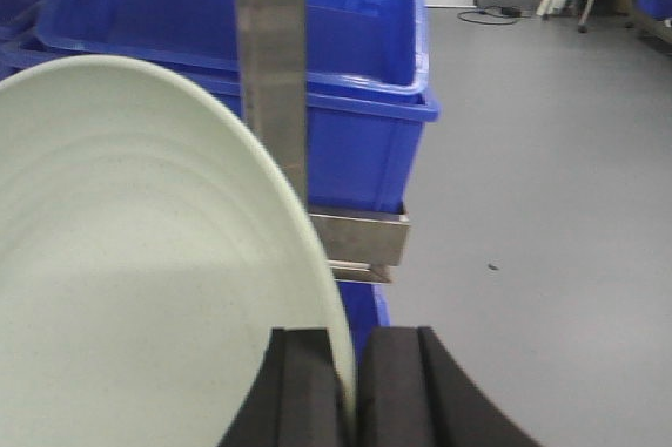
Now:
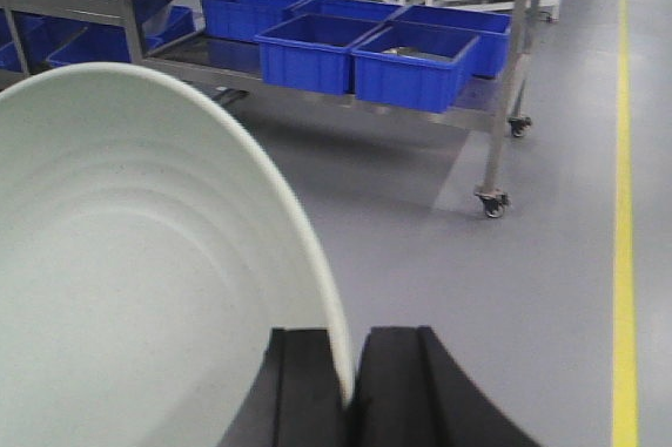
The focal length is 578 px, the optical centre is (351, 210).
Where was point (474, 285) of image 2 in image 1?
[465, 246]
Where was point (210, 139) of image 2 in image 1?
moved
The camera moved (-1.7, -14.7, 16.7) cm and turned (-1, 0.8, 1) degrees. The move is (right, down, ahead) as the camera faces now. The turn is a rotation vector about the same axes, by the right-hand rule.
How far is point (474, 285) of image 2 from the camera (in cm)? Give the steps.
In image 1: (465, 246)
Lens distortion: small
Without the rotation = (465, 246) rotated by (1, -0.8, -1) degrees = (457, 234)
Shift in y = 234 - 285 = -51 px
Pixels from centre = 234 - 210 = 24 px
Depth = (focal length × move down - pixels from centre × move ahead) / shift = (578 × (-14.7) - 24 × 16.7) / (-51) = (-8496.6 - 400.8) / (-51) = -8897.4 / (-51) = 174.5 cm
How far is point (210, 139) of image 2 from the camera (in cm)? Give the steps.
In image 1: it moved, so can't triangulate
Estimated depth ≈ 15.0 cm
